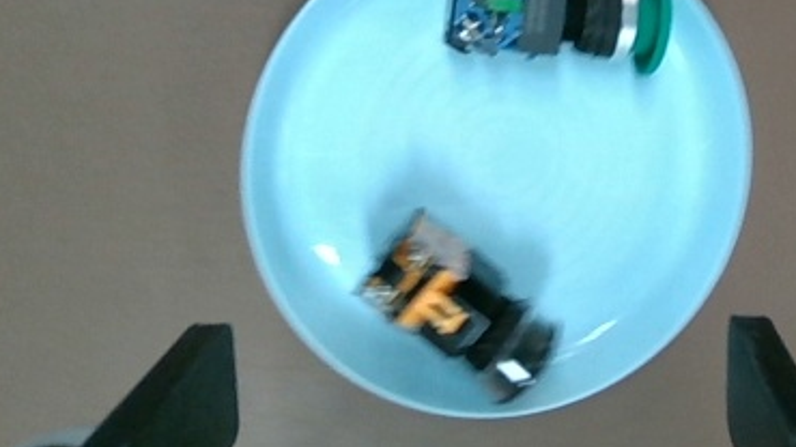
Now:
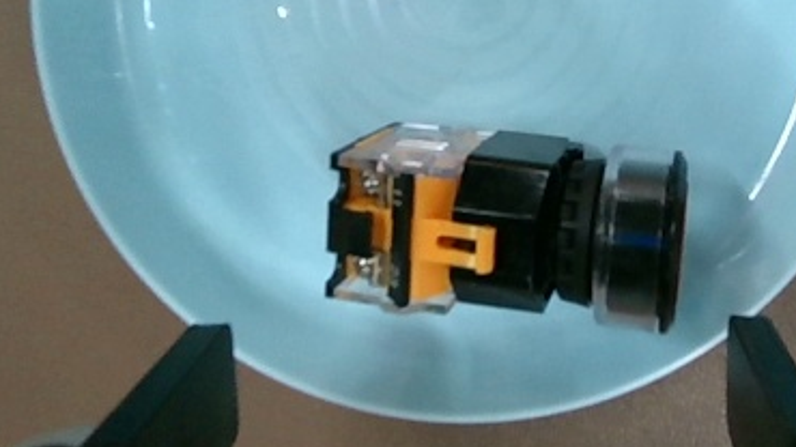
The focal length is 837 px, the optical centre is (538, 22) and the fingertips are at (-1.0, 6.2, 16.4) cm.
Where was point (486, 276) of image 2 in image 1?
[445, 333]
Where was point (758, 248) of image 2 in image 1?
[555, 380]
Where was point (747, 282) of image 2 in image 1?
[537, 394]
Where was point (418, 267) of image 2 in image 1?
[412, 310]
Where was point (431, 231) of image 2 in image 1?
[431, 297]
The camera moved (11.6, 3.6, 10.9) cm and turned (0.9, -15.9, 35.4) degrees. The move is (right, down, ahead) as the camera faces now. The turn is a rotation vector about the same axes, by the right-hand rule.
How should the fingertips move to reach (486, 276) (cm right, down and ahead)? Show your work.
Match in image 1: (445, 333)
Lens distortion: small
Corrected for the turn = (445, 333) rotated by (-0.9, 15.9, -35.4) degrees = (877, 284)
Parallax in x = 877 − 486 = 391 px
Pixels from centre = 877 − 538 = 339 px
Depth = (focal length × move right − pixels from centre × move ahead) / parallax = (837 × 11.6 − 339 × 10.9) / 391 = (9709.2 − 3695.1) / 391 = 6014.1 / 391 = 15.4 cm
Right of the camera = (x − centre x) × depth / focal length = (486 − 538) × 15.4 / 837 = -1.0 cm
Down from the camera = (y − centre y) × depth / focal length = (276 − 22) × 15.4 / 837 = 4.7 cm
Offset = (right, down, depth) − fingertips = (-1.0, 4.7, 15.4) − (-1.0, 6.2, 16.4) = (0.0, -1.5, -1.0) cm
Would the fingertips close on that exact spot? maybe
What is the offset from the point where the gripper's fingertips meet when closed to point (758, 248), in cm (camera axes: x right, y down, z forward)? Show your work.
Match in image 1: (555, 380)
Lens distortion: small
Corrected for the turn = (555, 380) rotated by (-0.9, 15.9, -35.4) degrees = (1014, 268)
Parallax in x = 1014 − 758 = 256 px
Pixels from centre = 1014 − 538 = 476 px
Depth = (focal length × move right − pixels from centre × move ahead) / parallax = (837 × 11.6 − 476 × 10.9) / 256 = (9709.2 − 5188.4) / 256 = 4520.8 / 256 = 17.7 cm
Right of the camera = (x − centre x) × depth / focal length = (758 − 538) × 17.7 / 837 = 4.7 cm
Down from the camera = (y − centre y) × depth / focal length = (248 − 22) × 17.7 / 837 = 4.8 cm
Offset = (right, down, depth) − fingertips = (4.7, 4.8, 17.7) − (-1.0, 6.2, 16.4) = (5.7, -1.4, 1.3) cm
Would the fingertips close on that exact spot? no
